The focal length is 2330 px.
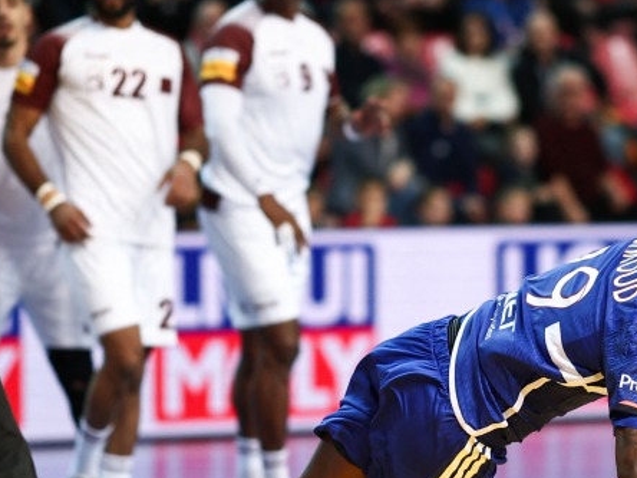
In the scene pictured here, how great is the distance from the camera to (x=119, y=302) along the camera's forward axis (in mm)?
8972

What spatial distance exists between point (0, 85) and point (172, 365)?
397 centimetres

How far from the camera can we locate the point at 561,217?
15.3 meters

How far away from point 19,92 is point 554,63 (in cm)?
810

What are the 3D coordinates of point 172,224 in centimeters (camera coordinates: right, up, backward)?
(-59, 6, -946)

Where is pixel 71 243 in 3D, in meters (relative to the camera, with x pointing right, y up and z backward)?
(-0.96, -0.02, -8.98)

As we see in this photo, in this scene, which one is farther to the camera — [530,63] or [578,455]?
[530,63]

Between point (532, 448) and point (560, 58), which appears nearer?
point (532, 448)

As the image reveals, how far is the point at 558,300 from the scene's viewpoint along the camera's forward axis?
6124mm

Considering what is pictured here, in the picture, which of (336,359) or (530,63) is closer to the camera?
(336,359)

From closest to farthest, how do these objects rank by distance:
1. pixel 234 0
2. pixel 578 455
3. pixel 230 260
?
pixel 230 260 → pixel 578 455 → pixel 234 0

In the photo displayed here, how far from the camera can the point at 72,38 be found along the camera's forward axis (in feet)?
29.9

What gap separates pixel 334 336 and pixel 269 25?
4386mm

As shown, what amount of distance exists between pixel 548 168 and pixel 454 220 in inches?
41.0

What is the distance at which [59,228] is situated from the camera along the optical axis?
895 centimetres

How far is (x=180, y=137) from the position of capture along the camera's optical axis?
9351 millimetres

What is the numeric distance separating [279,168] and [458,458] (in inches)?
146

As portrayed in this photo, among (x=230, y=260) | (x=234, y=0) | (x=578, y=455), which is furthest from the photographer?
(x=234, y=0)

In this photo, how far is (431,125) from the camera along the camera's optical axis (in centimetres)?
1560

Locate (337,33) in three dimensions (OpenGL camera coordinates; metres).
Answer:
(0.13, 1.38, -15.65)

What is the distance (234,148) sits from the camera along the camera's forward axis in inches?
379

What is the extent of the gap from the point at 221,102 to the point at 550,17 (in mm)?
7638

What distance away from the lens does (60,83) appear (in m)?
9.14
